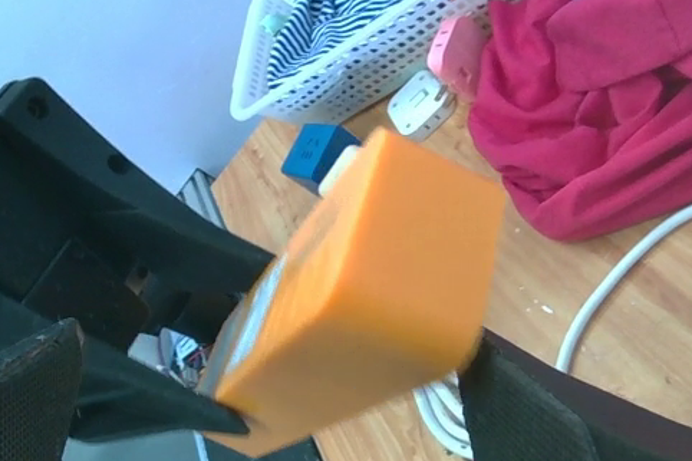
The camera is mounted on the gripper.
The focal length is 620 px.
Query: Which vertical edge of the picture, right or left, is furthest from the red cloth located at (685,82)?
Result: Left.
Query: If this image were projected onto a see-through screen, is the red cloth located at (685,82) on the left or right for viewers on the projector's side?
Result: Right.
